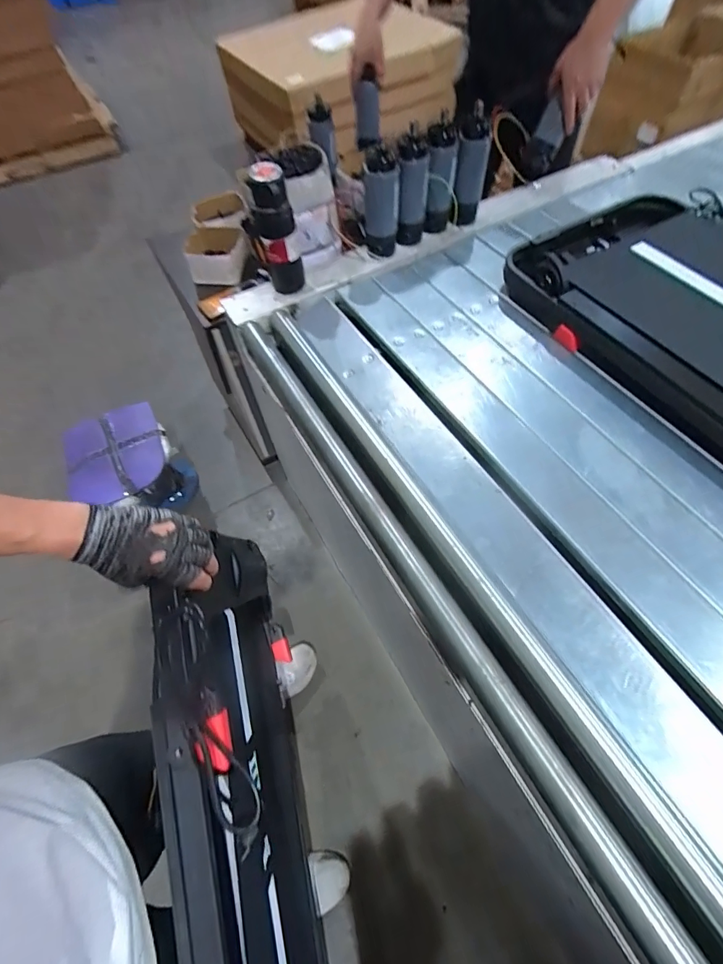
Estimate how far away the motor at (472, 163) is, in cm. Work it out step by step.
Endpoints: (478, 100), (469, 225)
Actual span ≈ 29.8 cm
Span in the image = √((478 - 469)² + (225 - 100)²) = 125 px
Focal length ≈ 430 px
Distance from the camera = focal length · actual span / span in the image = 430 · 29.8 / 125 = 102.5 cm
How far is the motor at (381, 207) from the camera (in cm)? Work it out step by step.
Endpoints: (381, 144), (381, 258)
Actual span ≈ 26.0 cm
Span in the image = 258 - 144 = 114 px
Distance from the camera = focal length · actual span / span in the image = 430 · 26.0 / 114 = 98.1 cm
